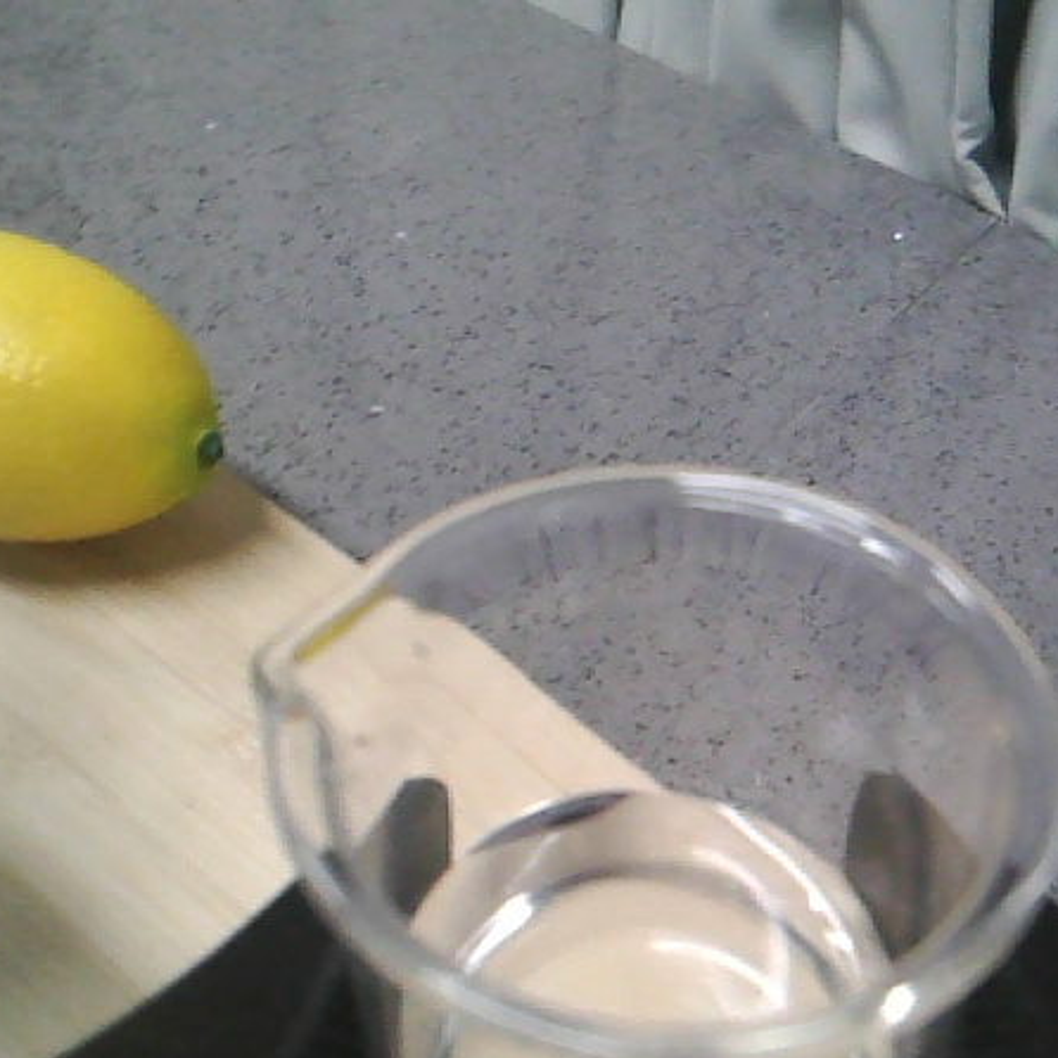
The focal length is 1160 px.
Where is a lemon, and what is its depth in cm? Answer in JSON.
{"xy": [55, 409], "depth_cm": 22.6}
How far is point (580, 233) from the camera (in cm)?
42.9
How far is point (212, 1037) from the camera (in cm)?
7.1
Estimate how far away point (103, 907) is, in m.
0.21
